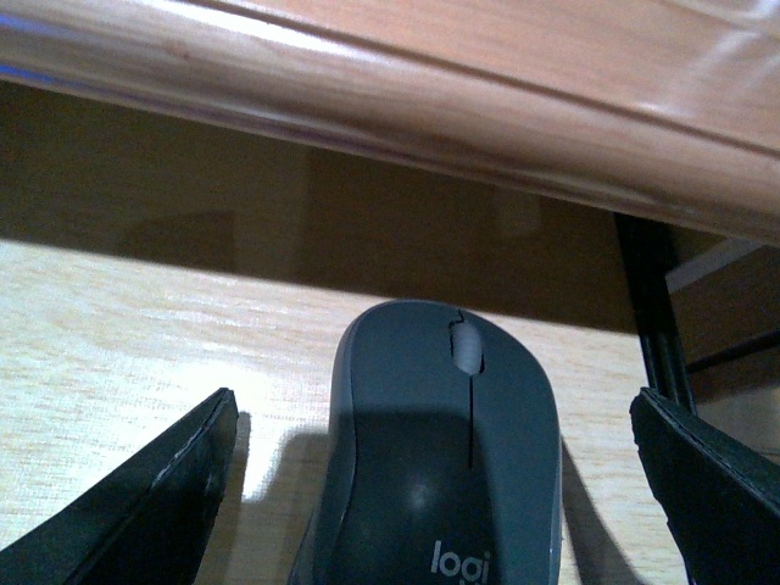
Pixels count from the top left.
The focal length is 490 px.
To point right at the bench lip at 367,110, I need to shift 1.2 centimeters to the left and 5.6 centimeters up.
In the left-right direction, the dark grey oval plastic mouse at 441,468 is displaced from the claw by 0.2 centimeters to the right.
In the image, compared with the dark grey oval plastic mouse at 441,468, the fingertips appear higher.
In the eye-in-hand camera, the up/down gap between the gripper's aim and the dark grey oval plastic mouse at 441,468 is 0.6 centimeters down.
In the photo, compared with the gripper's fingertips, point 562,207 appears higher.
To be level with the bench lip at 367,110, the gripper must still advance 1.2 centimeters.
